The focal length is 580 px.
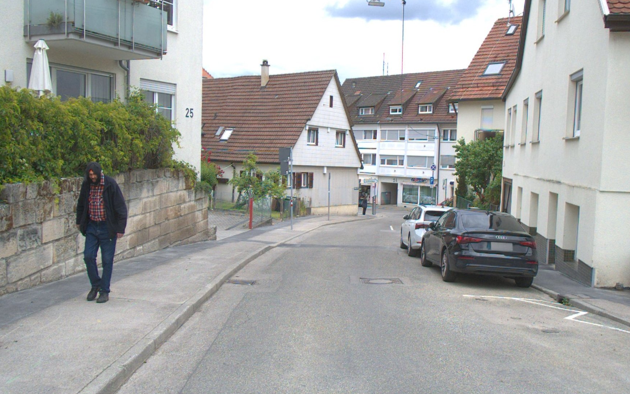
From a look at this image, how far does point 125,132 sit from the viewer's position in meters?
10.8

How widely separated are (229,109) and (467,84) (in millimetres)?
19011

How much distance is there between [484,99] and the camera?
35.1 m

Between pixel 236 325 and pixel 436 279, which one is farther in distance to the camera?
pixel 436 279

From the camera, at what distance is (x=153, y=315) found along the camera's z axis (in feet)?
23.0

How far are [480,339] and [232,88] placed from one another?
43074 mm

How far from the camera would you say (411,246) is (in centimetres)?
1700

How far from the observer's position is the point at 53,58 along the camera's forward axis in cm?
1311

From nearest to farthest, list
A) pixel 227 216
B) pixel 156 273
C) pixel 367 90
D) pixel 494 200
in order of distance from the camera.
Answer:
pixel 156 273 < pixel 494 200 < pixel 227 216 < pixel 367 90

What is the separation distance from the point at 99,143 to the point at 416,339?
636 centimetres

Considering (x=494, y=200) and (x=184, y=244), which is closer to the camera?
(x=184, y=244)

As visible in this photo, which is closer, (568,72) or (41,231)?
(41,231)

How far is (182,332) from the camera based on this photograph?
678cm

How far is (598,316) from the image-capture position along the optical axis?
8.48 metres

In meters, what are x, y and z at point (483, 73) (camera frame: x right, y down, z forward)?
(10.58, -7.35, 36.37)

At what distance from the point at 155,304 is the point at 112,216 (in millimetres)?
1241

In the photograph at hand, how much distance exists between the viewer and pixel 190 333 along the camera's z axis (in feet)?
22.3

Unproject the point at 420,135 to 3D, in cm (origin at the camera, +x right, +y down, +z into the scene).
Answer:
(1161, -648, 6421)

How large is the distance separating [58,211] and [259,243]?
36.2 ft

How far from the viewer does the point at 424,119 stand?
6358 centimetres

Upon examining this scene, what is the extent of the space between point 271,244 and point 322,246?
5.44ft

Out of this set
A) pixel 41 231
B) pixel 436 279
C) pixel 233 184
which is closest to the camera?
pixel 41 231

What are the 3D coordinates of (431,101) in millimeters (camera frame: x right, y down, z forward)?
(12719, -9863, 63493)
